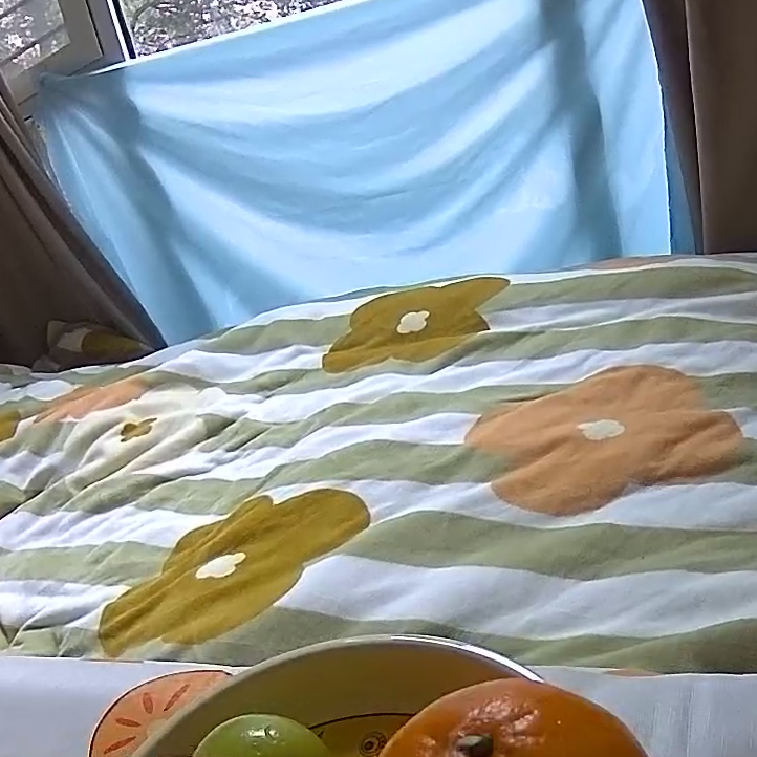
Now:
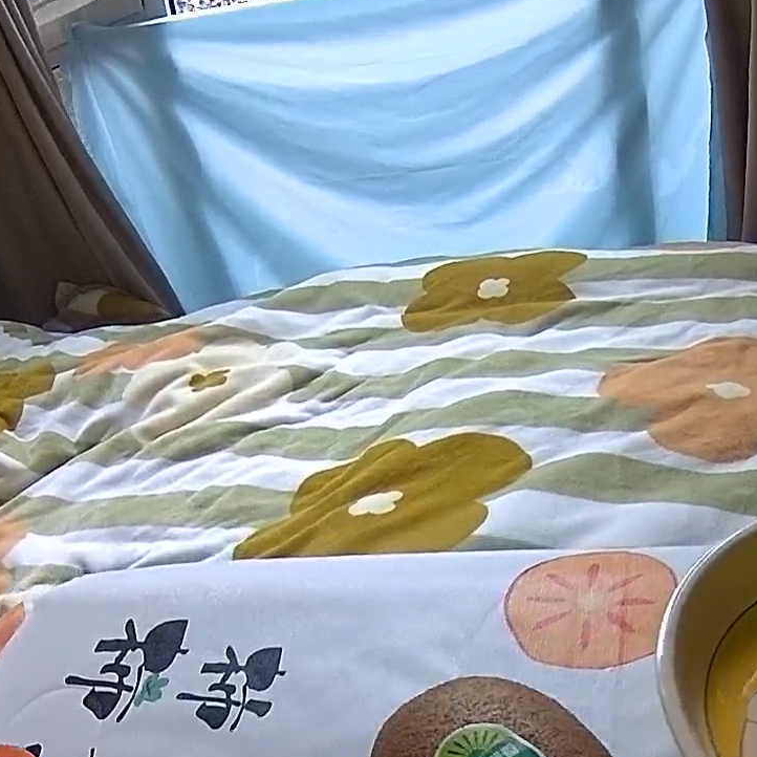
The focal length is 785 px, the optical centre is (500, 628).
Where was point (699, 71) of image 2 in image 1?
[649, 75]
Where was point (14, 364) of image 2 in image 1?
out of view
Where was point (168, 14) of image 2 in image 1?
[126, 58]
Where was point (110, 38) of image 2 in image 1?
[75, 86]
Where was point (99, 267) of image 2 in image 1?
[81, 307]
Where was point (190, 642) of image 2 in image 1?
out of view
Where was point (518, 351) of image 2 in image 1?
[409, 393]
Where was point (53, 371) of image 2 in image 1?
[19, 418]
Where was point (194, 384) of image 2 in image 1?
[124, 434]
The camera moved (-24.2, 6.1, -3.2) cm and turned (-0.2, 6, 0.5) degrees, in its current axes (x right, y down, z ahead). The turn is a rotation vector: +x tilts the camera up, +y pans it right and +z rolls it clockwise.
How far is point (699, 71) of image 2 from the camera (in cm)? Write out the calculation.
Match in image 1: (649, 75)
Lens distortion: too large to triangulate
Depth ≈ 120.8 cm
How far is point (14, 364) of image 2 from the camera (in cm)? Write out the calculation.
Match in image 1: out of view, so can't triangulate
Depth ≈ 118.7 cm
